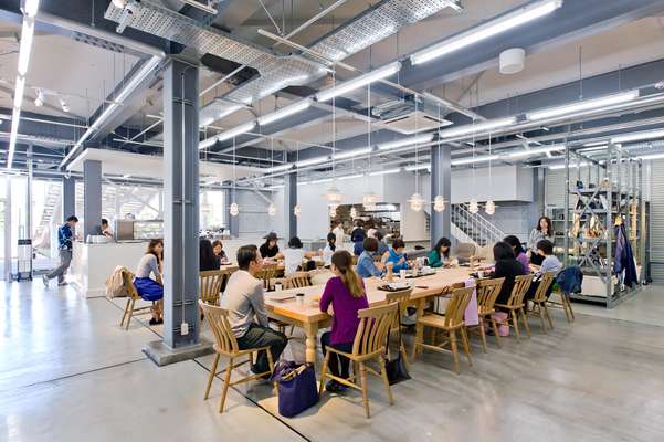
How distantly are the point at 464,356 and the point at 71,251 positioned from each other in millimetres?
8954

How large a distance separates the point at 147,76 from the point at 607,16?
4939 millimetres

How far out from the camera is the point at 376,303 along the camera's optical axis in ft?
11.5

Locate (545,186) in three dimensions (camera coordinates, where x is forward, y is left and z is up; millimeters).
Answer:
(11602, -6682, 1091)

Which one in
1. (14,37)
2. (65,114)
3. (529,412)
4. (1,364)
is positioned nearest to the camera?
(529,412)

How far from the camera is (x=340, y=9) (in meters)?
4.03

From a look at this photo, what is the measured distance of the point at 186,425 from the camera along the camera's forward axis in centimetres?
270

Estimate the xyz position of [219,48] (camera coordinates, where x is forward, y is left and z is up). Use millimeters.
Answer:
(3646, 1110, 1703)

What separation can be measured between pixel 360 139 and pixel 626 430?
8.06 metres

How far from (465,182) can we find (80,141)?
10642mm

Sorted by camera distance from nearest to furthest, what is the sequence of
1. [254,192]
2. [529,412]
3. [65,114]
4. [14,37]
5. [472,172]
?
[529,412]
[14,37]
[65,114]
[472,172]
[254,192]

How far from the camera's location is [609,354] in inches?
163

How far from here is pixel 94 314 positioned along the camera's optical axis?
5.93m

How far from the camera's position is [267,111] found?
25.4ft

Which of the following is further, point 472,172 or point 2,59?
point 472,172

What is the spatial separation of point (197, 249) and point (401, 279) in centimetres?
247

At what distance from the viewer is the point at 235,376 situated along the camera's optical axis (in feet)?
11.6

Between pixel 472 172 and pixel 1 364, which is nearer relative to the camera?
pixel 1 364

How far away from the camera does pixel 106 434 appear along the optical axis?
2.59m

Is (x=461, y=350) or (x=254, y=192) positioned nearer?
(x=461, y=350)

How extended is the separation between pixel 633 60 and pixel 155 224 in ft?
32.6

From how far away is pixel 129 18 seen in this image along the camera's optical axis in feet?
9.96

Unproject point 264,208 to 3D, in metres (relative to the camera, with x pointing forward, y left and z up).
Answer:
(17.95, 3.27, 0.62)
